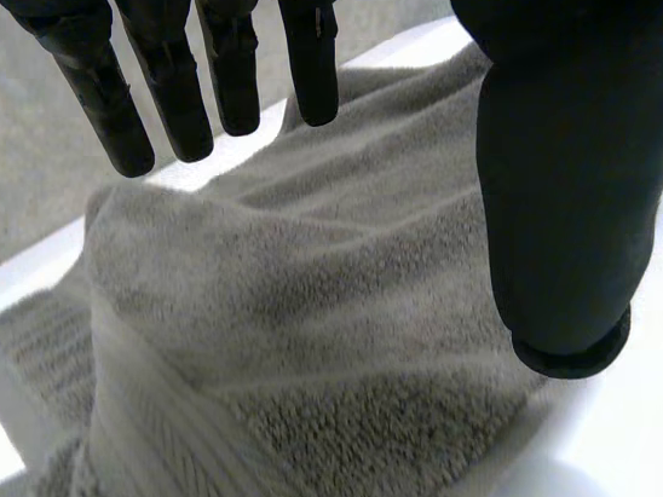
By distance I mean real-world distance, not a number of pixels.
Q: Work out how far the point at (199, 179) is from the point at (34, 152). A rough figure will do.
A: That's roughly 21 centimetres.
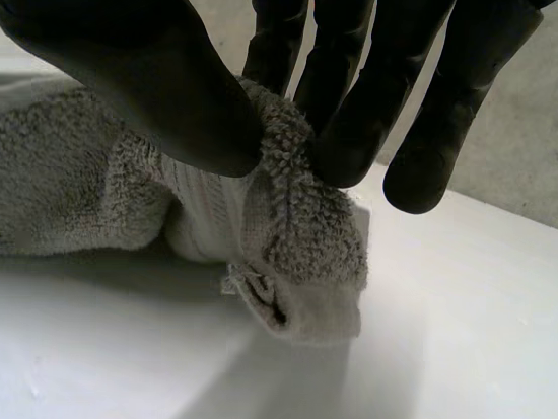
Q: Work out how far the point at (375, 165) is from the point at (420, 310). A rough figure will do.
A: That's roughly 42 centimetres.
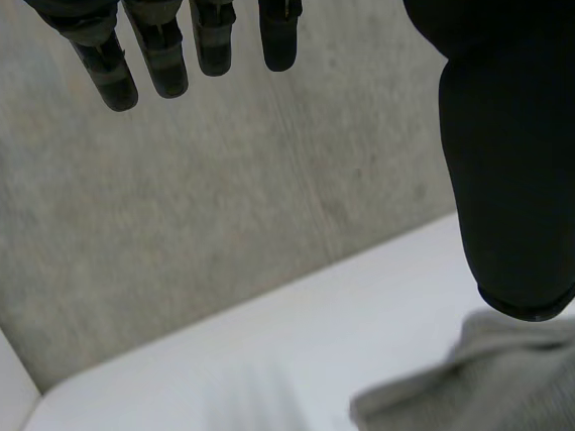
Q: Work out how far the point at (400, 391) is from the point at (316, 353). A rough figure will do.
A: That's roughly 14 centimetres.
